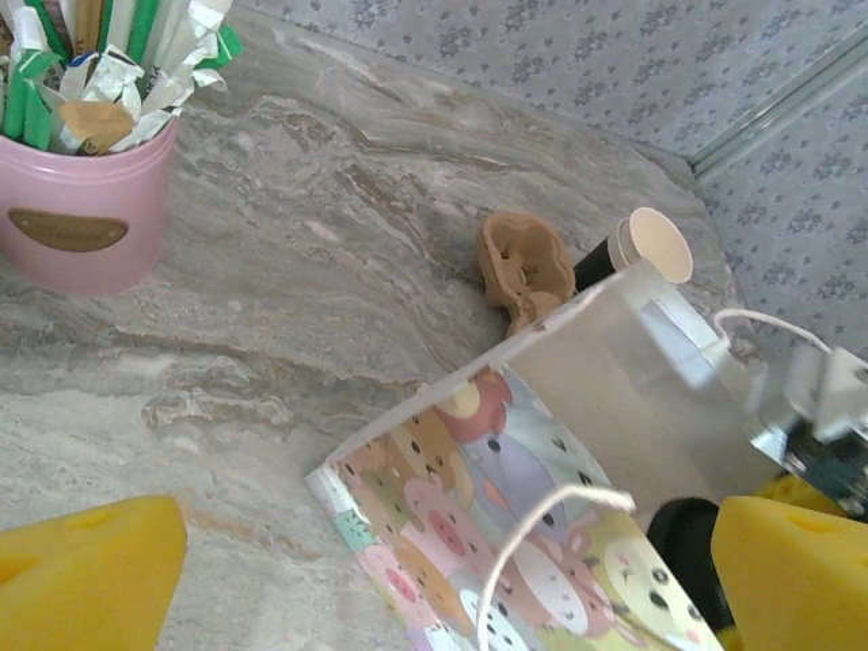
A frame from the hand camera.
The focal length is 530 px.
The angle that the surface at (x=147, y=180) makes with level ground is 89 deg.
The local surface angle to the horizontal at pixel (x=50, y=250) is 89 deg.
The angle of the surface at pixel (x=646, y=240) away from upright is 89 deg.
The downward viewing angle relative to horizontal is 53 deg.
